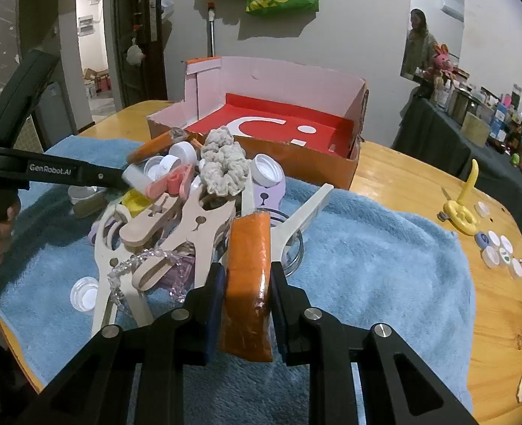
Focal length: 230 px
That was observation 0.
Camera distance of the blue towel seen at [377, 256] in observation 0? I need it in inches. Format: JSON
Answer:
{"estimate_in": 7.5}
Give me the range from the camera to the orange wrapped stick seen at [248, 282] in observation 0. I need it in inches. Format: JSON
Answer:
{"estimate_in": 4.2}
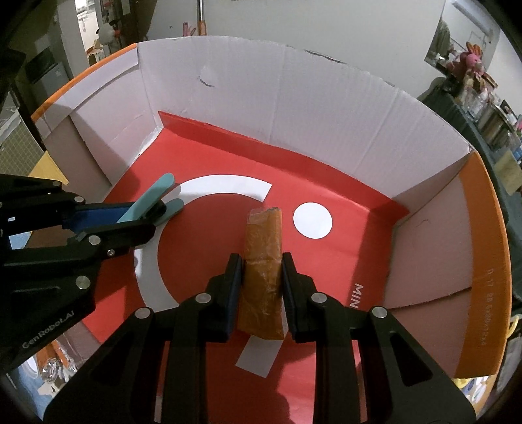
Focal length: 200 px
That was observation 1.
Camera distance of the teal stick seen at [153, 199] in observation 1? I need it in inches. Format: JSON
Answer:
{"estimate_in": 4.7}
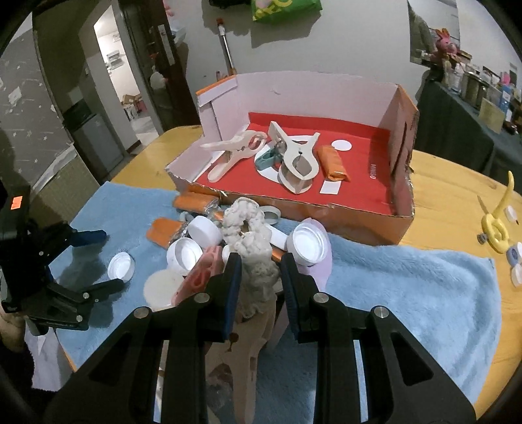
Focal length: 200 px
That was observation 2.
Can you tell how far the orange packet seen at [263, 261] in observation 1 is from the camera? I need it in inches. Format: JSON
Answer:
{"estimate_in": 4.3}
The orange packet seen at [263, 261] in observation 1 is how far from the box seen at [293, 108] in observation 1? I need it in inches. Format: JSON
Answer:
{"estimate_in": 4.0}
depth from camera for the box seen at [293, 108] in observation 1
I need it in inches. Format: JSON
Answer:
{"estimate_in": 4.9}
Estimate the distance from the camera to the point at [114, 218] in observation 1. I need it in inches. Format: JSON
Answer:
{"estimate_in": 4.2}
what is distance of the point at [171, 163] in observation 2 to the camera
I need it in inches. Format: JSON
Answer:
{"estimate_in": 9.6}
